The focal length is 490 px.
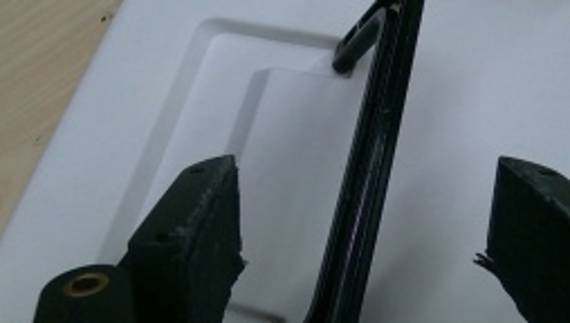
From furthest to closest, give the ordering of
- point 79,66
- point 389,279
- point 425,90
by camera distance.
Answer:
point 79,66 → point 425,90 → point 389,279

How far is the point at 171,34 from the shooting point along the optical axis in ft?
0.597

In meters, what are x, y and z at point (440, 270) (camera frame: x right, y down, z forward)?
(0.046, 0.032, 0.141)

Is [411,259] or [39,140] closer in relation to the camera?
[411,259]

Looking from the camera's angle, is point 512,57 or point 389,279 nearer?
point 389,279

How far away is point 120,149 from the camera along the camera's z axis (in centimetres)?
16.6

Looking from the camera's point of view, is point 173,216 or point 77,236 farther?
point 77,236

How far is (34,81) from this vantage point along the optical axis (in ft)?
0.701

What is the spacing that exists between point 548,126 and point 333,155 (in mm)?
71

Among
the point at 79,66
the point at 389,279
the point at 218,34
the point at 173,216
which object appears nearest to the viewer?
the point at 173,216

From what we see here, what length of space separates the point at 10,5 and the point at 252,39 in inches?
5.01

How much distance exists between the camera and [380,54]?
124 mm

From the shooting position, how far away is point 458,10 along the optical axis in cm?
17.3

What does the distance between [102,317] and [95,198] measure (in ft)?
0.341

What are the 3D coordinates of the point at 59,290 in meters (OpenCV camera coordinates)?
(-0.031, 0.018, 0.069)

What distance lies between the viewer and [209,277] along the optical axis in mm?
82

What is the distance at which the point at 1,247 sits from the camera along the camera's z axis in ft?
0.515

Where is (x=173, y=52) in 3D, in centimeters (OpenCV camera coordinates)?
(-4.0, -3.9, 17.9)

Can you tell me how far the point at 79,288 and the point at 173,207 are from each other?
0.018 metres

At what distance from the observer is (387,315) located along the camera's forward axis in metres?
0.138

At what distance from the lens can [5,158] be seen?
7.89 inches

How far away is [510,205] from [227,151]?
0.098 metres
